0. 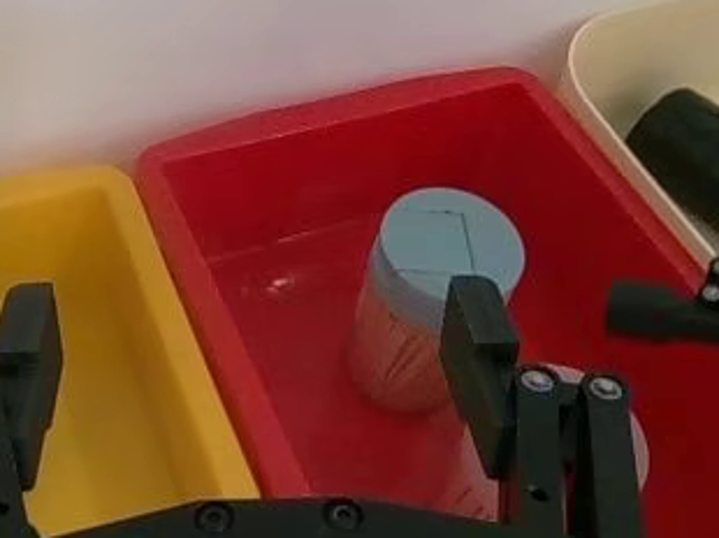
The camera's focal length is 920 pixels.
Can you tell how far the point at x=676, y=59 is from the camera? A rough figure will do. 48cm
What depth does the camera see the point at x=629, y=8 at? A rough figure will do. 45cm
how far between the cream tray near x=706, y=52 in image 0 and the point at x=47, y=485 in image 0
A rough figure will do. 39cm
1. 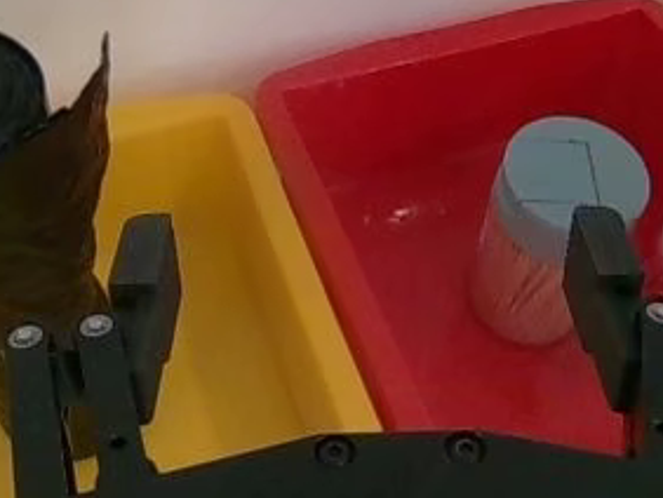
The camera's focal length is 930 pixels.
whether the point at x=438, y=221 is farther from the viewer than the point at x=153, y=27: yes
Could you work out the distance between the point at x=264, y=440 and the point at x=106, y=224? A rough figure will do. 10cm
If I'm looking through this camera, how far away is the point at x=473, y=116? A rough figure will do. 41cm
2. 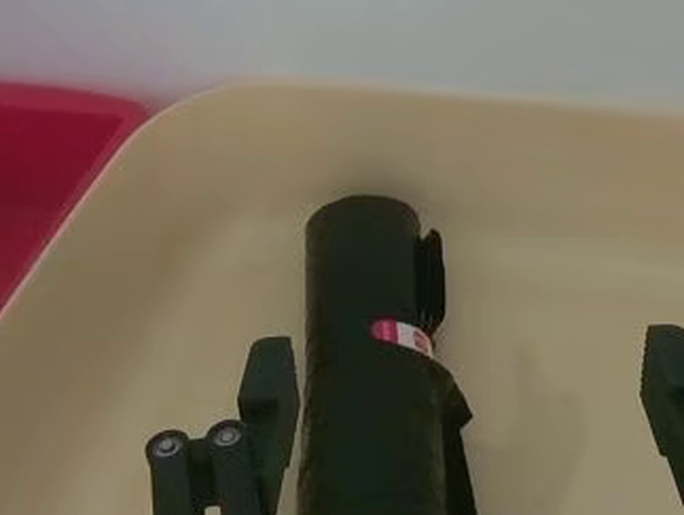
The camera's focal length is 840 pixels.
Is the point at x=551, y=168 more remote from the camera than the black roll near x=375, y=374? yes
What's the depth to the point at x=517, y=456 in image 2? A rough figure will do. 31cm
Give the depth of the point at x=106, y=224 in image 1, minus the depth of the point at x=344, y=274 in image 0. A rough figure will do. -6cm
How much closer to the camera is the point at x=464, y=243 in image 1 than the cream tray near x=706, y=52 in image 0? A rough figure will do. 9cm
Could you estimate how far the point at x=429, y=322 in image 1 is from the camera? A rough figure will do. 38cm
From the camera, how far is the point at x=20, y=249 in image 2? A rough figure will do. 39cm
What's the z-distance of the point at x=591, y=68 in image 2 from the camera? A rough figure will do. 31cm
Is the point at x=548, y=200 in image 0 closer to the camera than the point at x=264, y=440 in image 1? no
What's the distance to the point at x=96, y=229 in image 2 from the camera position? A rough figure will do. 31cm
